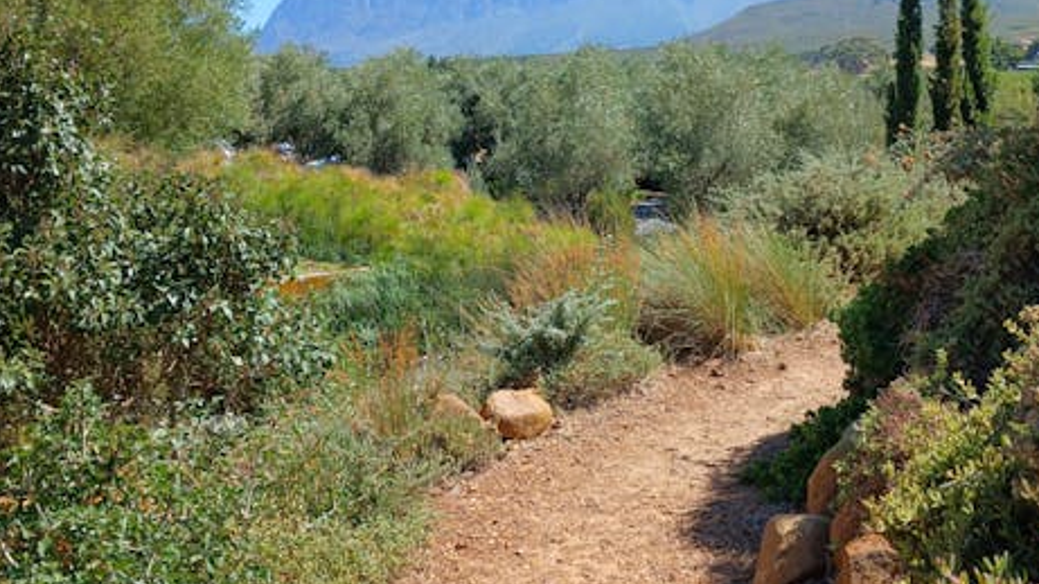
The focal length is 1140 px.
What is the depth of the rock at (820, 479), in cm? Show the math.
Edge pixels: (829, 451), (820, 516)
Real size ≈ 26.5 cm
Size in the image = √((829 - 820)² + (516 - 451)²) = 66 px
Distance from the camera = focal length · real size / size in the image = 1140 · 26.5 / 66 = 457.7 cm
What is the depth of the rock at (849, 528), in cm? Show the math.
Edge pixels: (859, 503), (834, 561)
Real size ≈ 22.3 cm
Size in the image = √((859 - 834)² + (561 - 503)²) = 63 px
Distance from the camera = focal length · real size / size in the image = 1140 · 22.3 / 63 = 403.5 cm
